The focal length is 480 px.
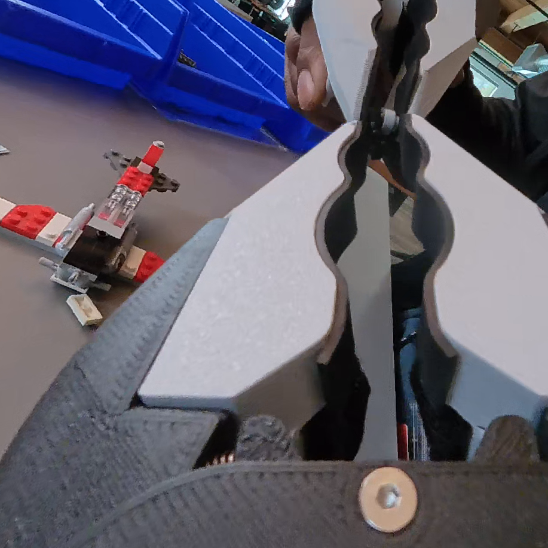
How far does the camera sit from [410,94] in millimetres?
146

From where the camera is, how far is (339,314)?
7.8cm

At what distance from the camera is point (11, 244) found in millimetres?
265

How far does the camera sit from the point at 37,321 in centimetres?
23.8

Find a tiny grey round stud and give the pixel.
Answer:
[391, 118]

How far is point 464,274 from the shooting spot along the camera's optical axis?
79 millimetres

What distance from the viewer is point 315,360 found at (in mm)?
73

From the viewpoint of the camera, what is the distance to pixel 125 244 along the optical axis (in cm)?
28.5

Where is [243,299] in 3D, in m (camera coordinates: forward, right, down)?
(0.084, -0.004, 0.003)

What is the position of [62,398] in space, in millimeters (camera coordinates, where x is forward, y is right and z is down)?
(77, -26, 15)

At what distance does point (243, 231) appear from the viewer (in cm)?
9.6
